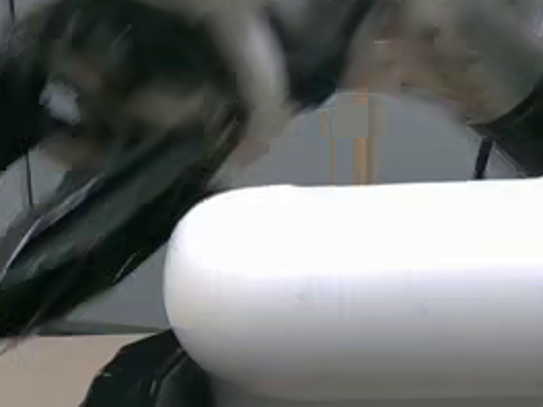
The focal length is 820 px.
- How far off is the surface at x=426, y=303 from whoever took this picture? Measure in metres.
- 0.073 m.
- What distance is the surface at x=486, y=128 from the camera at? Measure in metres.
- 0.342 m.
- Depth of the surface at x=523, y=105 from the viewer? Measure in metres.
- 0.327 m.
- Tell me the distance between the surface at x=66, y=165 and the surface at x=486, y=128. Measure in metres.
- 0.183 m.
